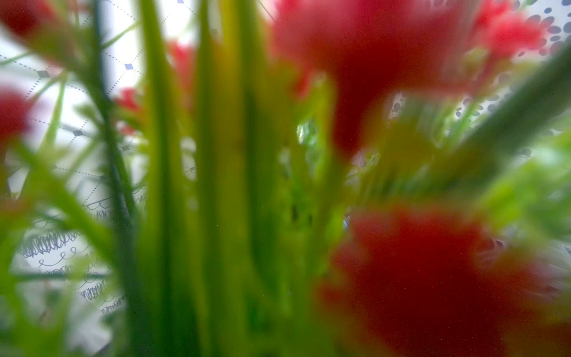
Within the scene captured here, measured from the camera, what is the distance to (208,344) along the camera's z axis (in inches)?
2.63

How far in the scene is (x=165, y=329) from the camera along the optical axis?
65mm

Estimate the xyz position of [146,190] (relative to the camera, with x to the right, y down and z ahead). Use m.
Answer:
(-0.044, 0.005, 0.065)

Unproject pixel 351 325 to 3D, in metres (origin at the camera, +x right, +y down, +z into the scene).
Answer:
(0.024, 0.049, 0.070)

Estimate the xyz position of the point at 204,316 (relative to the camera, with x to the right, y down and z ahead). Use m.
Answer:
(-0.026, 0.045, 0.068)

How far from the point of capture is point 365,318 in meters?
0.069

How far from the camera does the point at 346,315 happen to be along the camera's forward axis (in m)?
0.071

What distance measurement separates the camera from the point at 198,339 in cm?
6.9

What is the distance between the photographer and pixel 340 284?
0.242 ft

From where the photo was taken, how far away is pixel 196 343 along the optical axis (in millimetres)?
69

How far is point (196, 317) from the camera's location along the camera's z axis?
70mm

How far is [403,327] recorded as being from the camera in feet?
0.216
